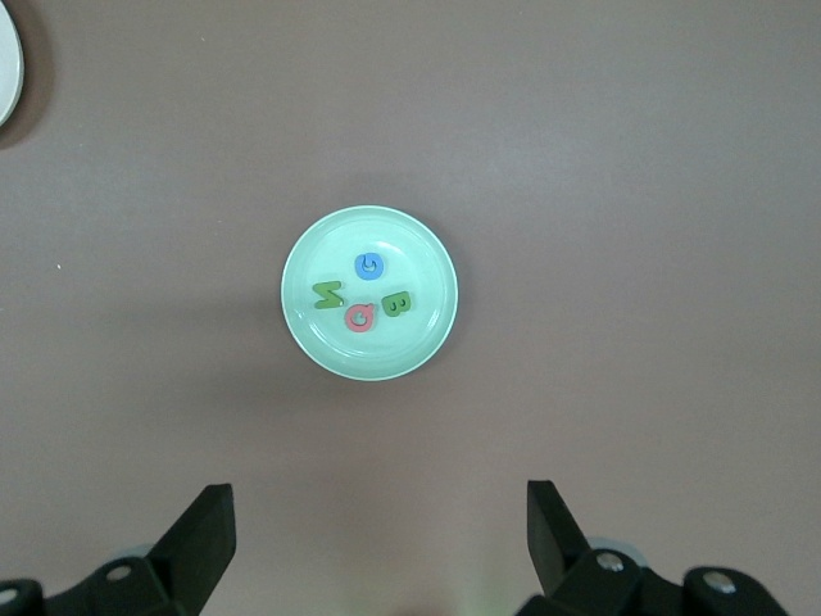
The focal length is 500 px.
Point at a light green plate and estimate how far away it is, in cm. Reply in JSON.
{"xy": [368, 276], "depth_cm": 57.6}
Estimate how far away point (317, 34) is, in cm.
53.6
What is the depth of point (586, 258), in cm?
57.2
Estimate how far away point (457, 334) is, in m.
0.59
